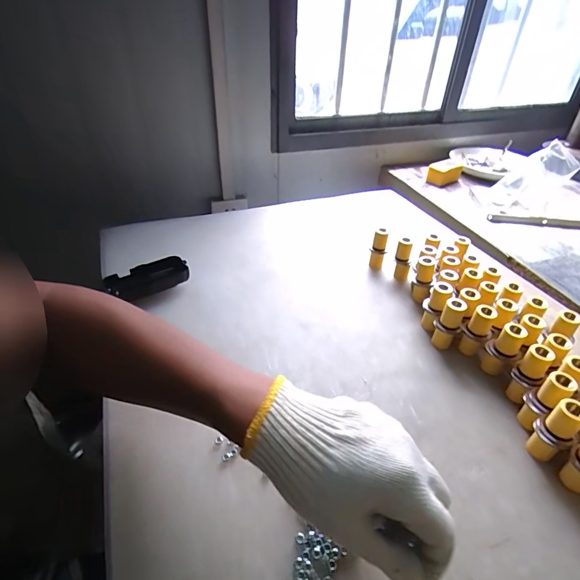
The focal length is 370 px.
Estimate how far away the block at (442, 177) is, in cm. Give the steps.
Edges: (426, 176), (460, 175)
True size: about 7.9 cm
Size in the image = sqrt((460 - 426)^2 + (176 - 175)^2) = 34 px
Depth = focal length * true size / size in the image = 370 * 7.9 / 34 = 86.0 cm
